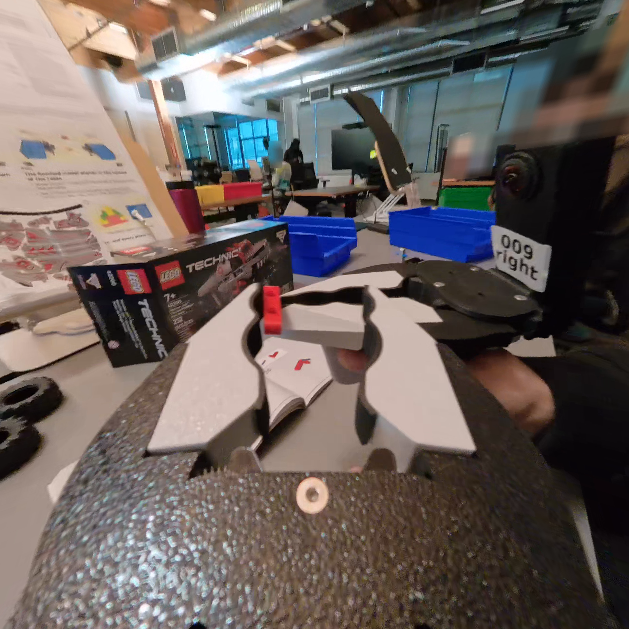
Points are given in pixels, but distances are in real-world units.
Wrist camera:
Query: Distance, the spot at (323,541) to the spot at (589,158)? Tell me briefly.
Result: Around 16.5 centimetres.
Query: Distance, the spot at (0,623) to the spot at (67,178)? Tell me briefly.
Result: Around 45.7 centimetres.
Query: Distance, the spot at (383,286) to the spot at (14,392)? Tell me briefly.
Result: Around 40.5 centimetres.
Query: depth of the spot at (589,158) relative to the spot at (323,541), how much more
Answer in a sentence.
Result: The spot at (589,158) sits 6.5 centimetres further back.
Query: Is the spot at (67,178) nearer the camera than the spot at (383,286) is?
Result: no
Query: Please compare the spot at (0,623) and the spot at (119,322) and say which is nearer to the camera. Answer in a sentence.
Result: The spot at (0,623) is the nearer one.
